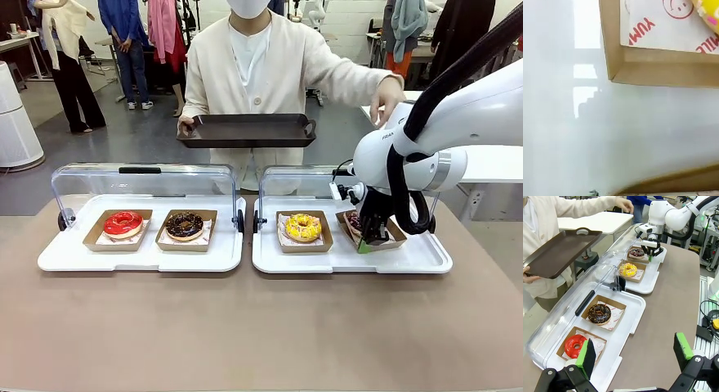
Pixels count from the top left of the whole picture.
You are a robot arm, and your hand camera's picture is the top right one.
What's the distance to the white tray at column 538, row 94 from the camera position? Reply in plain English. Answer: Looking through the camera, the white tray at column 538, row 94 is about 158 millimeters away.
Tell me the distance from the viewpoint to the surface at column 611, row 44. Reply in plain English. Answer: The range from the camera to the surface at column 611, row 44 is 148 millimeters.
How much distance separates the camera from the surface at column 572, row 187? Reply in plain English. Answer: The depth at the surface at column 572, row 187 is 166 millimeters.
